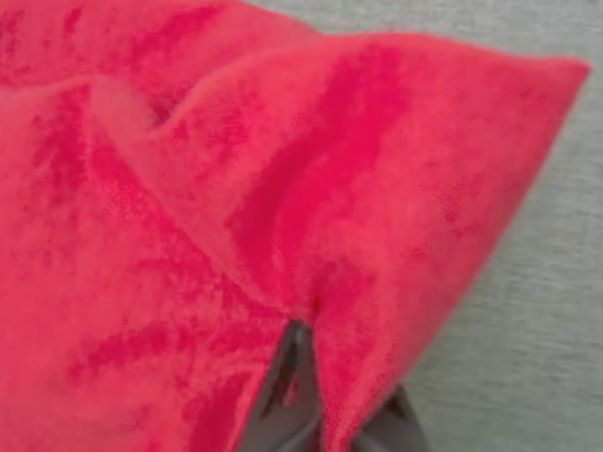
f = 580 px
Is pixel [602, 144] in front of pixel [73, 115], as seen from the camera?
No.
Is the cloth at [67, 269] more distant from the camera than 7 centimetres?
Yes.
For this image, determine the depth of pixel [520, 300]. Round it.
From where the picture was taken, pixel [520, 300] is about 15 centimetres away.
